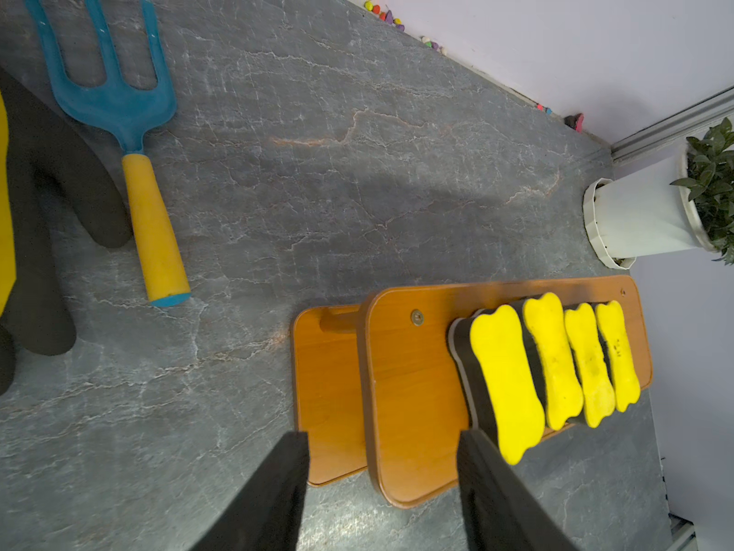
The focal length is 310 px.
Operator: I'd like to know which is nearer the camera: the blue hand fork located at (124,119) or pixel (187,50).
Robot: the blue hand fork located at (124,119)
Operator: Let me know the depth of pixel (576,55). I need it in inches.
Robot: about 18.2in
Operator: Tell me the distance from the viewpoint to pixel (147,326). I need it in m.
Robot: about 0.225m
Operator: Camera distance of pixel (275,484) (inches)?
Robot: about 3.0in
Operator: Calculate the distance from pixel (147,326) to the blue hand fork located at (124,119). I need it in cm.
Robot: about 14.1cm
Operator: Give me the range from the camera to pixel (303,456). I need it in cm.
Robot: about 9.9cm
